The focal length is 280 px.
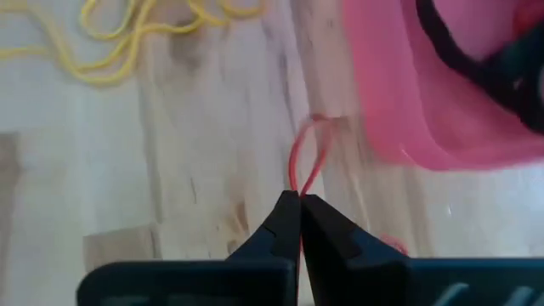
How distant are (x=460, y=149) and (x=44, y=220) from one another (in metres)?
0.227

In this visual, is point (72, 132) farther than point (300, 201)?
Yes

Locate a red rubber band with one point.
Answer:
(304, 161)

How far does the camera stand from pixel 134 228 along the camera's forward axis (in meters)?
0.143

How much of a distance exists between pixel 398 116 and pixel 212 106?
4.08 inches

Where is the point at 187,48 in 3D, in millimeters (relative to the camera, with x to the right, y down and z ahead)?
(-52, -61, 157)

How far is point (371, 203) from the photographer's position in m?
0.148

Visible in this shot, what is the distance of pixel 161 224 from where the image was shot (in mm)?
144

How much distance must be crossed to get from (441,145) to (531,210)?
60 mm

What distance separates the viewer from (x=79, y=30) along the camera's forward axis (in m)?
0.157

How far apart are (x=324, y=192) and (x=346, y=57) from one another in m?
0.078

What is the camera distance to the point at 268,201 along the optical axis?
0.147 m

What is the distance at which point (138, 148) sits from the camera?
0.149 meters

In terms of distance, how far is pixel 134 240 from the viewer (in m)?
0.142

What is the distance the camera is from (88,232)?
0.466 feet

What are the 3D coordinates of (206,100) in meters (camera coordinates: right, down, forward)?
(-0.039, -0.029, 0.153)
